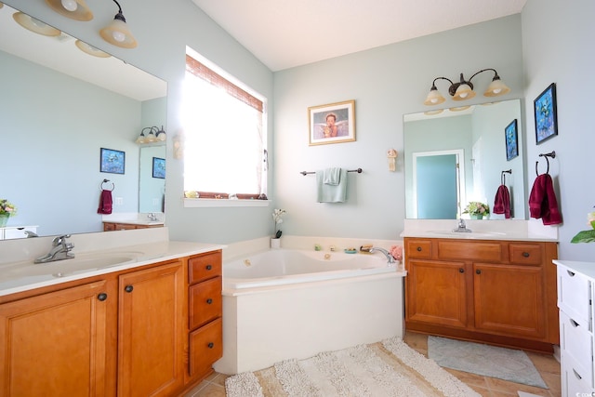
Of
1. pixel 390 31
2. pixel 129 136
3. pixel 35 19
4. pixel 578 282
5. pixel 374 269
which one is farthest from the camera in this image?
pixel 390 31

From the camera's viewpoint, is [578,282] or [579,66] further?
[579,66]

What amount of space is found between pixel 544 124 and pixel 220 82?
2.68 metres

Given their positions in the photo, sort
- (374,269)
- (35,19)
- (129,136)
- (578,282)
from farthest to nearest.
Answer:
(374,269)
(129,136)
(35,19)
(578,282)

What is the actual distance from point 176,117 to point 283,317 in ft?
5.45

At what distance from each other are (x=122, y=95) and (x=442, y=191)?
8.89ft

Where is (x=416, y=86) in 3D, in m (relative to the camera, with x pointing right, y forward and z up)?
(1.19, 2.74, 1.12)

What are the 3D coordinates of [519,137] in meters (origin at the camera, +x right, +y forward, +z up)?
(1.93, 2.38, 0.53)

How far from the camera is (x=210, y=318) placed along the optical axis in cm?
169

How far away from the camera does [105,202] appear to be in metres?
1.61

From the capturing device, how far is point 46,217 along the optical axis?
1.36 m

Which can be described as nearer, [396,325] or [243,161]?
[396,325]

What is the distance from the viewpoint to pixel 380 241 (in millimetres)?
2830

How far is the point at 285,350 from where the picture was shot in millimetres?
1879

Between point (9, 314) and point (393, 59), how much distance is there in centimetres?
328

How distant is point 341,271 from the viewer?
2123 mm

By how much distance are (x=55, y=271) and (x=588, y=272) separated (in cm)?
220

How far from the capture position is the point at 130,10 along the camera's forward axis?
1761 millimetres

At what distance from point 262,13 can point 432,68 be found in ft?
5.55

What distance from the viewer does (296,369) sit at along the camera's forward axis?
70.3 inches

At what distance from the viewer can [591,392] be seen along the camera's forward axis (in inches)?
41.1

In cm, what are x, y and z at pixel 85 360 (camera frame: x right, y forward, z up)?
(-83, 106, -63)

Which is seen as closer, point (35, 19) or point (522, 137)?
point (35, 19)
